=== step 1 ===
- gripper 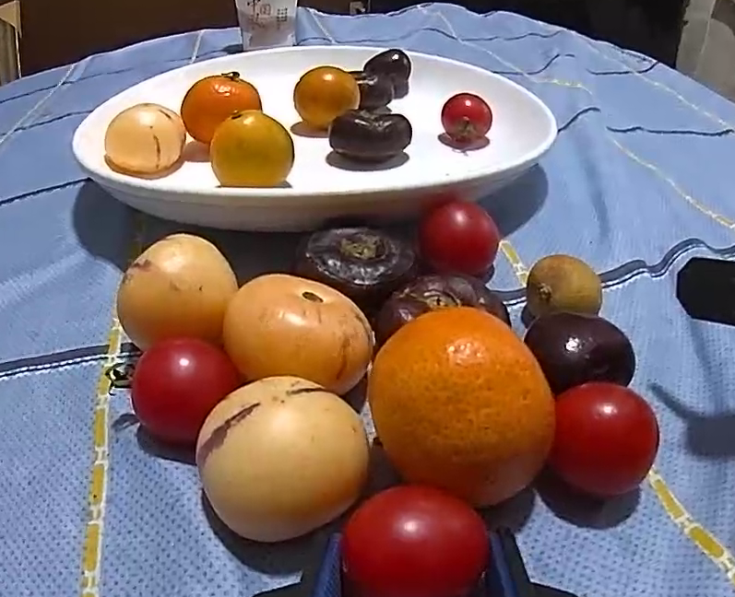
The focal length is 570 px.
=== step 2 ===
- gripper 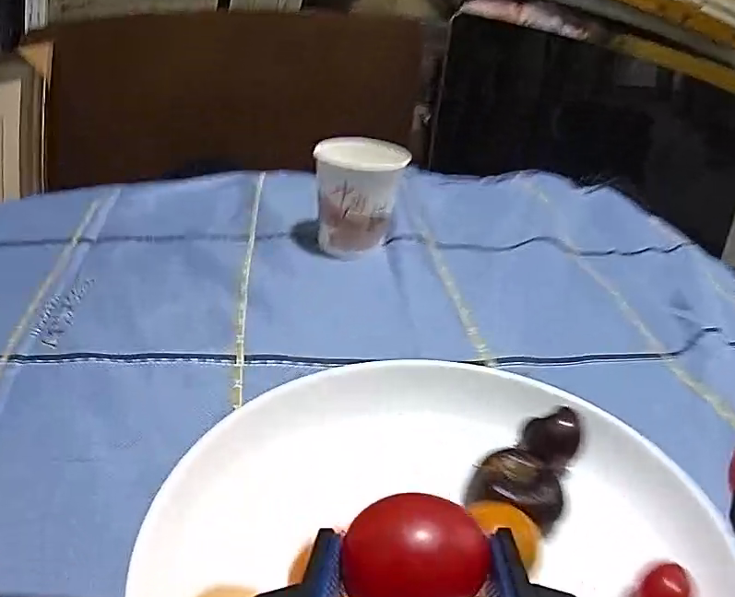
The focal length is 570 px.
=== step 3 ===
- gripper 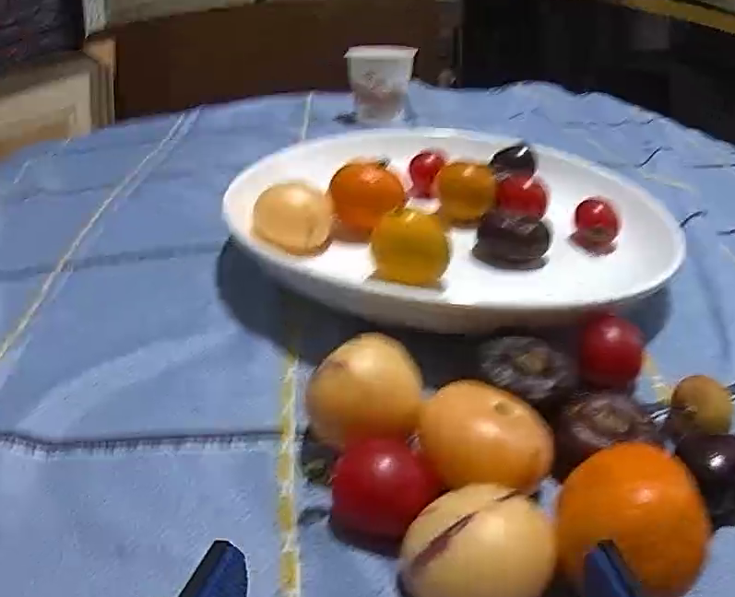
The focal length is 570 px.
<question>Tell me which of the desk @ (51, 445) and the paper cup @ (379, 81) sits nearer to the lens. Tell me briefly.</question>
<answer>The closer one is the desk.</answer>
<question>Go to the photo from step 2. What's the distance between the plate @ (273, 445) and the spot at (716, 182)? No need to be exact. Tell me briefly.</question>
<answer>About 168 centimetres apart.</answer>
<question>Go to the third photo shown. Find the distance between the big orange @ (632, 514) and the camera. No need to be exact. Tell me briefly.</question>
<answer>I'd estimate 12 centimetres.</answer>
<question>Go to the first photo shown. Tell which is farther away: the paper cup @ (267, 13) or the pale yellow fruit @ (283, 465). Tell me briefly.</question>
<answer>The paper cup is more distant.</answer>
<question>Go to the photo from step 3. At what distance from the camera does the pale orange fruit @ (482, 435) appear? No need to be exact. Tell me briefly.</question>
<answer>16 centimetres, roughly.</answer>
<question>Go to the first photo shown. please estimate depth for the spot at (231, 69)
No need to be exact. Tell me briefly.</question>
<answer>Looks like 38 centimetres.</answer>
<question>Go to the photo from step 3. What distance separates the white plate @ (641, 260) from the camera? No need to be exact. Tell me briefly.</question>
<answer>The depth is 29 centimetres.</answer>
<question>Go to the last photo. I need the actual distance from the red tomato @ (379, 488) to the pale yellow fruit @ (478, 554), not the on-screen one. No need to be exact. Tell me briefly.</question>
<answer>Around 4 centimetres, point to point.</answer>
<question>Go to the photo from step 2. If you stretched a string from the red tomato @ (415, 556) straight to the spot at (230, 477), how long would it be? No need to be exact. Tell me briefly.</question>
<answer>That's roughly 14 centimetres.</answer>
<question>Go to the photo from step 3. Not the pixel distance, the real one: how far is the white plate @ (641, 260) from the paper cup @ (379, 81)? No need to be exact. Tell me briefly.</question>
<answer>Straight line: 38 centimetres.</answer>
